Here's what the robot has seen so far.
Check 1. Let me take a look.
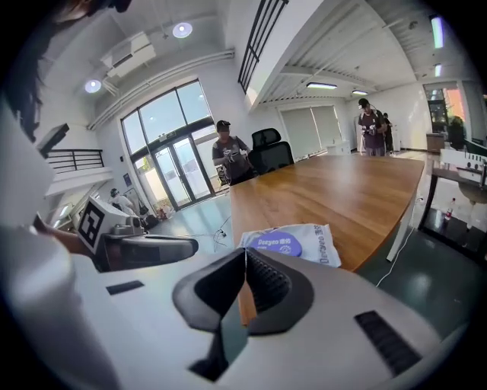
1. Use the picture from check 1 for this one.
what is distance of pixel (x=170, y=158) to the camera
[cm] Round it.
381 cm
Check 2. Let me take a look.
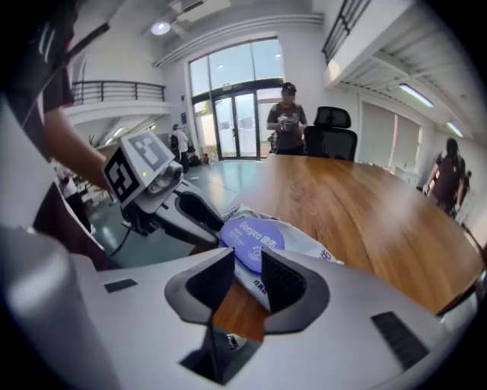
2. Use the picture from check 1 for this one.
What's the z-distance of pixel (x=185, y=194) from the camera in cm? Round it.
420 cm
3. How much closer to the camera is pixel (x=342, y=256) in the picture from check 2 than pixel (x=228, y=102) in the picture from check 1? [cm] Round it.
319 cm
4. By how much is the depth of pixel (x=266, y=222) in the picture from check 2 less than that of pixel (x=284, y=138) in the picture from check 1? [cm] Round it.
368 cm
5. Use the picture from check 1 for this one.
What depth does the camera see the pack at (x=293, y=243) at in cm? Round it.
20 cm
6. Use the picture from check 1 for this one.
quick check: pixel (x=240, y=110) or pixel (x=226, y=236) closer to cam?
pixel (x=226, y=236)
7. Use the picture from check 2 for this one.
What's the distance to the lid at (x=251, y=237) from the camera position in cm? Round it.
17 cm
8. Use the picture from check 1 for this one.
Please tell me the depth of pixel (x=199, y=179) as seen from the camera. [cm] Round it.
415 cm
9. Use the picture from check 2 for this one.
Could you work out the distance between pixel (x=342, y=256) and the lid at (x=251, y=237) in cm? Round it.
16 cm
